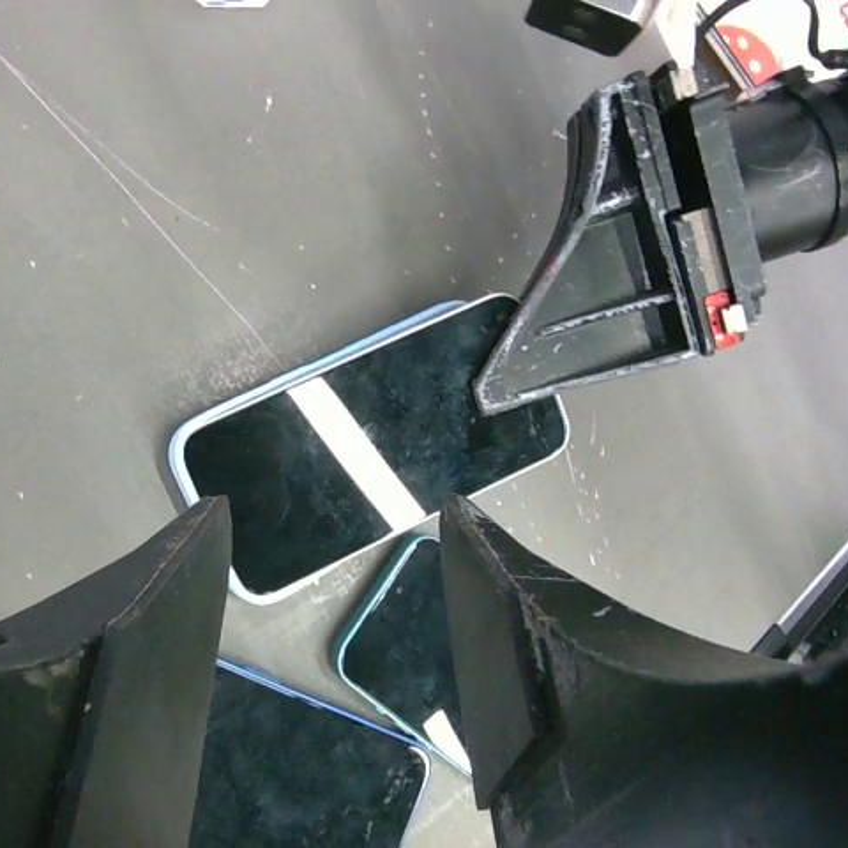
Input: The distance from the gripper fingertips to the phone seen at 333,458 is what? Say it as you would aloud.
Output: twelve centimetres
